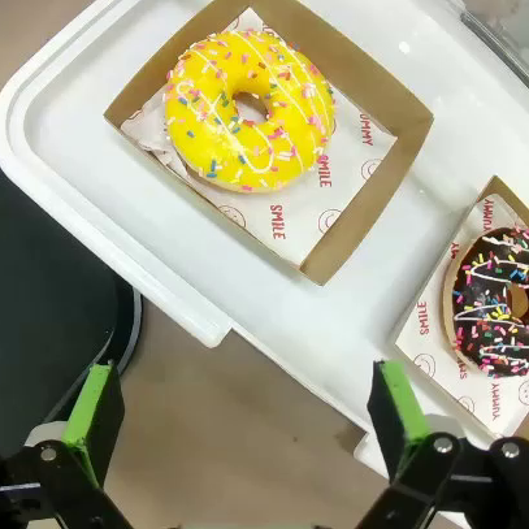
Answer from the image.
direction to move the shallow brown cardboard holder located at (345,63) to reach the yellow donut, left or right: left
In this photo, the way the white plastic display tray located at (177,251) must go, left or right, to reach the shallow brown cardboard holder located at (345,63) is right.
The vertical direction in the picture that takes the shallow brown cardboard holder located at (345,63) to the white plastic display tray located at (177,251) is down.
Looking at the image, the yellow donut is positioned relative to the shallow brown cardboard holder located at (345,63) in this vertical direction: down.
